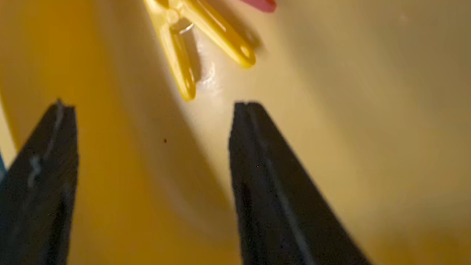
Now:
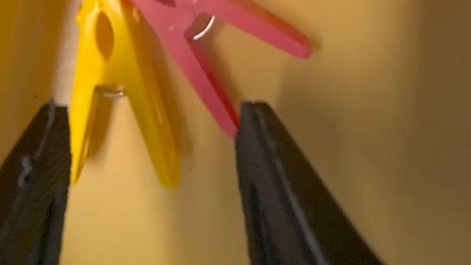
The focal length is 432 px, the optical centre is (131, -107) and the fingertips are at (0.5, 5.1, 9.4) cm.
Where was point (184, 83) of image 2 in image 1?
out of view
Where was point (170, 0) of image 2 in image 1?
out of view
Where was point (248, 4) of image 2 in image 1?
out of view
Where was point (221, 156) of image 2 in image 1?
[277, 31]
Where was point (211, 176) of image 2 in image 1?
[279, 46]
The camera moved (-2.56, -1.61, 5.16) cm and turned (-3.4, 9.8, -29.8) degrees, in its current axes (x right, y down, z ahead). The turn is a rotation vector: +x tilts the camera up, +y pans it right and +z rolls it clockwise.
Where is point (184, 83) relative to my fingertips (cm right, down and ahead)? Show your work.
Same point in image 1: out of view, so can't triangulate
Depth by eye ≈ 12.9 cm
Right of the camera ≈ 1.6 cm
Down from the camera ≈ 5.3 cm
From the fingertips = (right, down, depth) − fingertips = (1.6, 5.3, 12.9) − (0.5, 5.1, 9.4) = (1.1, 0.2, 3.5) cm
Would closing now pinch that exact spot? no
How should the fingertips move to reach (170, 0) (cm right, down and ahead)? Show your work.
Same point in image 1: out of view, so can't triangulate
Depth by eye ≈ 12.6 cm
Right of the camera ≈ 1.1 cm
Down from the camera ≈ 2.9 cm
From the fingertips = (right, down, depth) − fingertips = (1.1, 2.9, 12.6) − (0.5, 5.1, 9.4) = (0.6, -2.2, 3.2) cm
Would closing now pinch that exact spot? no
